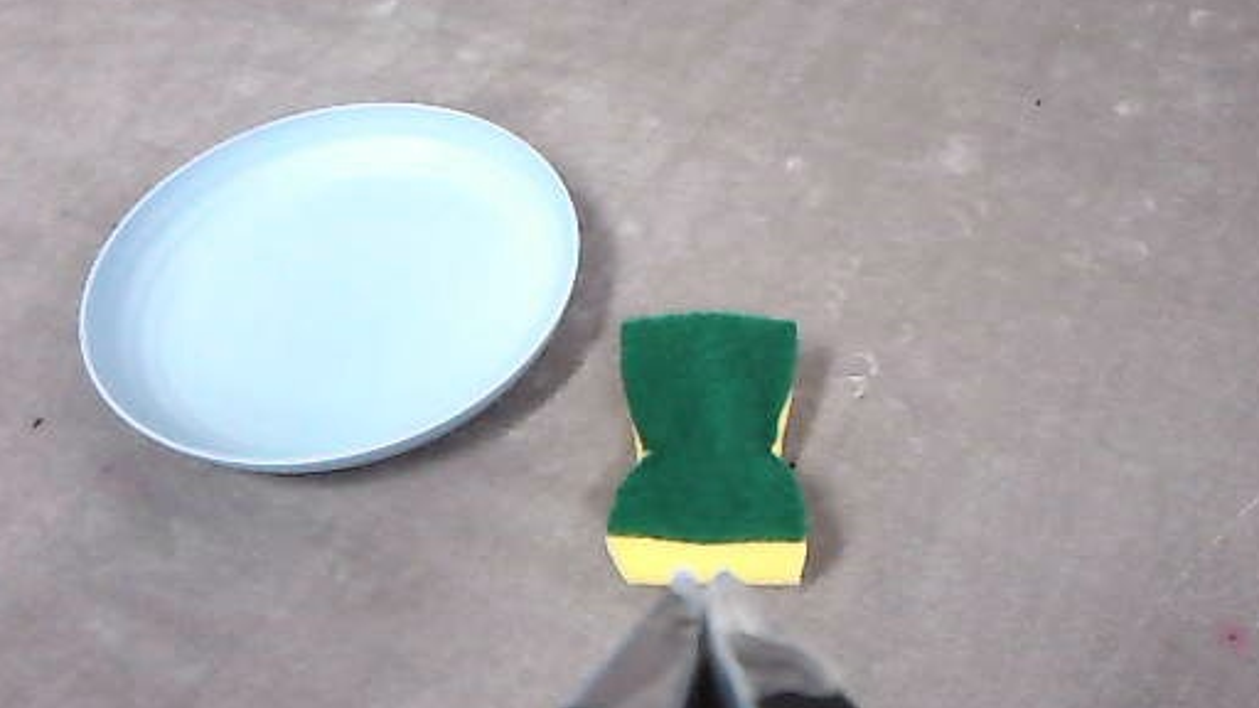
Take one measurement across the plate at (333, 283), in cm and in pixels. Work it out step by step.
True size ≈ 20.1 cm
Edge pixels: (84, 366), (577, 212)
Size in pixels = √((577 - 84)² + (366 - 212)²) = 516 px
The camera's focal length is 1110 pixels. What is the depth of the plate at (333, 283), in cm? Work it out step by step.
Distance from the camera = focal length × true size / size in pixels = 1110 × 20.1 / 516 = 43.2 cm
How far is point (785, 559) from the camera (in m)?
0.371
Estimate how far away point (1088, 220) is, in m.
0.484
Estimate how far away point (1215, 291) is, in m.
0.457
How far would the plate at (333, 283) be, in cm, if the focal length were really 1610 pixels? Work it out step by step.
Distance from the camera = focal length × true size / size in pixels = 1610 × 20.1 / 516 = 62.7 cm
